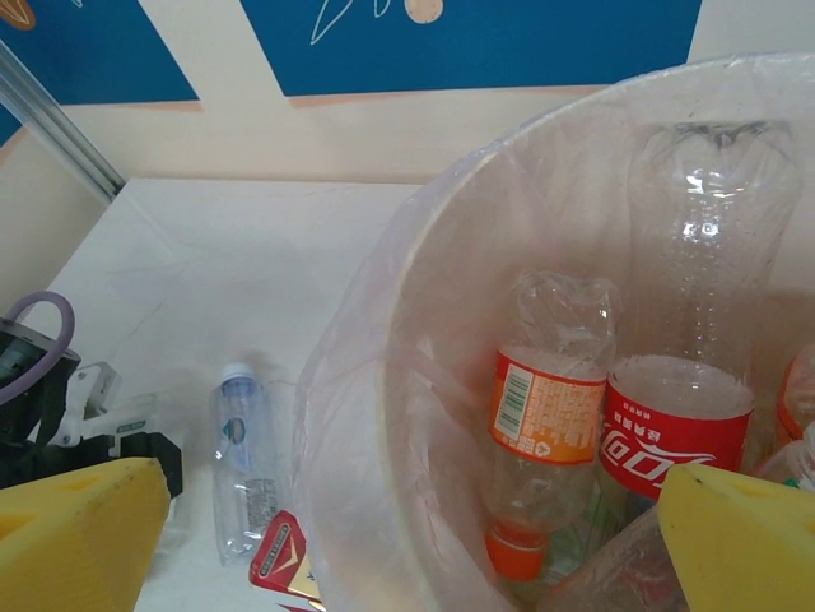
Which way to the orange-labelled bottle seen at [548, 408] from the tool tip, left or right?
right
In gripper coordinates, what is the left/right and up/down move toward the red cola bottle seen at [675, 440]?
right 11.4 centimetres, down 7.6 centimetres
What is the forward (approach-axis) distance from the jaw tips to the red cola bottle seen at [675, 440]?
9.7 centimetres
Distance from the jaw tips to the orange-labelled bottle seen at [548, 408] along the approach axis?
11.2 centimetres
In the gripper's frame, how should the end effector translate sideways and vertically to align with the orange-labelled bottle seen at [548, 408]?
right 6.2 centimetres, down 7.0 centimetres
